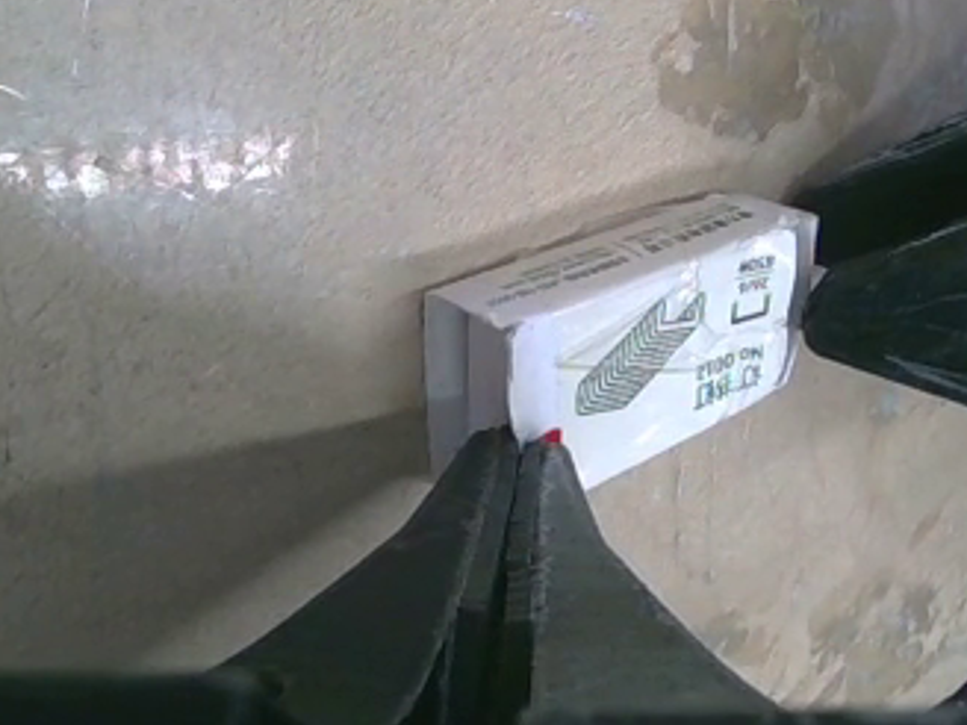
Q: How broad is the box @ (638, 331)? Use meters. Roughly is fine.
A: The width of the box @ (638, 331) is 0.03 meters.
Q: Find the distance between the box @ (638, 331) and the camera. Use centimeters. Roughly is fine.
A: The box @ (638, 331) has a depth from the camera of 15 centimeters.
